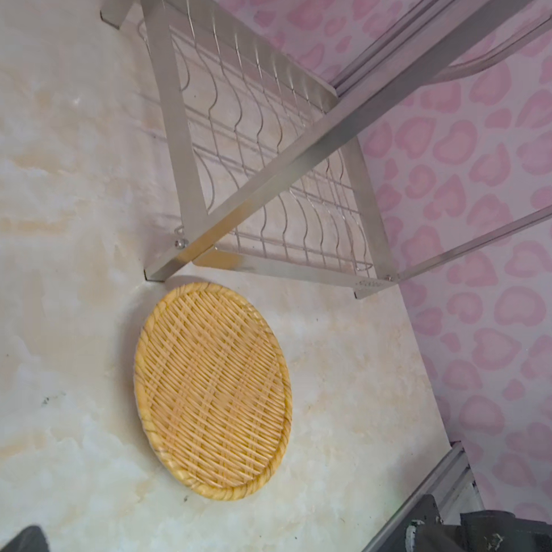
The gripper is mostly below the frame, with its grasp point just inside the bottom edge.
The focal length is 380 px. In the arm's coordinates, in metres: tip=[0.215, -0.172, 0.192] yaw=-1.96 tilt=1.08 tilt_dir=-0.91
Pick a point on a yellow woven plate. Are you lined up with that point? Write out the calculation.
Yellow woven plate: pixel (211, 387)
Where the gripper would land, going straight down: (12, 523)
Offset right in the picture ≈ 0.139 m
Offset up in the picture ≈ 0.098 m
Picture right, in the arm's axes = (cos(yaw), sin(yaw)) = (cos(-1.96), sin(-1.96)) = (-0.379, -0.925)
Picture up, in the arm's axes = (-sin(yaw), cos(yaw)) = (0.925, -0.379)
Move = offset right × picture right + offset up × picture up = 0.139 × (-0.379, -0.925) + 0.098 × (0.925, -0.379) = (0.038, -0.166) m
Goal = tip + move = (0.215, -0.172) + (0.038, -0.166) = (0.253, -0.338) m
Length of the move = √(0.038² + (-0.166)²) = 0.170 m
Lined up (within 0.02 m)? 0.170 ≥ 0.02, so no
